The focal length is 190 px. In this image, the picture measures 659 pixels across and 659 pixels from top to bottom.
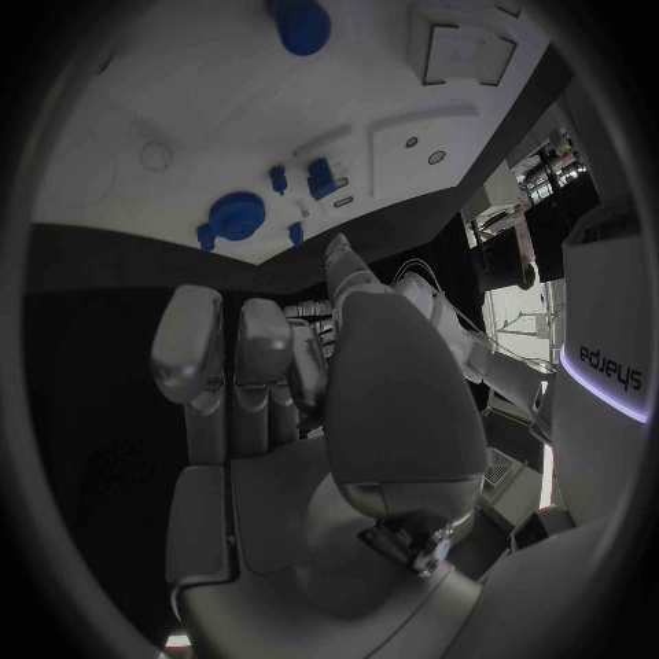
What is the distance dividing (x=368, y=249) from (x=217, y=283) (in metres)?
0.393

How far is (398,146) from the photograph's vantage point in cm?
13.6

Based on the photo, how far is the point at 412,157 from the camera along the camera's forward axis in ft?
0.500

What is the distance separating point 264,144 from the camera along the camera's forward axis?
11.0 cm

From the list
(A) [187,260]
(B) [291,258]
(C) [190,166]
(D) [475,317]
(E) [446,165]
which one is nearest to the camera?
(C) [190,166]

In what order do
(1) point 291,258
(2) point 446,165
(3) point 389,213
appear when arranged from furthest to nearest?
1. (1) point 291,258
2. (3) point 389,213
3. (2) point 446,165

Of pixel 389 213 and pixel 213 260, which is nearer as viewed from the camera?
pixel 213 260

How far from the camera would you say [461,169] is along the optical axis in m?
0.183

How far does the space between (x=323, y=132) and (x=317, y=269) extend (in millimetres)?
429

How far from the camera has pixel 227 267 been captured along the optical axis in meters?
0.300

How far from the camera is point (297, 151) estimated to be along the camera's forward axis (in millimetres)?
128

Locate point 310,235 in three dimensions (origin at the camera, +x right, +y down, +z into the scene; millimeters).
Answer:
(-25, -128, 300)

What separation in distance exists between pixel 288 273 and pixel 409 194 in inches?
13.55

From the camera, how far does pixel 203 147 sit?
8.7 centimetres

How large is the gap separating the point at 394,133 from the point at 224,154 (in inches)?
5.58

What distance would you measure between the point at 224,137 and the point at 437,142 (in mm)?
194

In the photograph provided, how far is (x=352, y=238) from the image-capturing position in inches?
14.86

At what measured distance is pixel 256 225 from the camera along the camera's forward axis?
185 mm

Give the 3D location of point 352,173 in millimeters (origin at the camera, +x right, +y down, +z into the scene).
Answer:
(28, -129, 165)

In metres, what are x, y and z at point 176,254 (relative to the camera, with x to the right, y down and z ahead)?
(-0.198, -0.079, 0.189)

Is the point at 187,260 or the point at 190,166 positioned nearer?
the point at 190,166

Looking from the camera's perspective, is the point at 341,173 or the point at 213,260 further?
the point at 213,260

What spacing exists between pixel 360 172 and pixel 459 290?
1.534 m
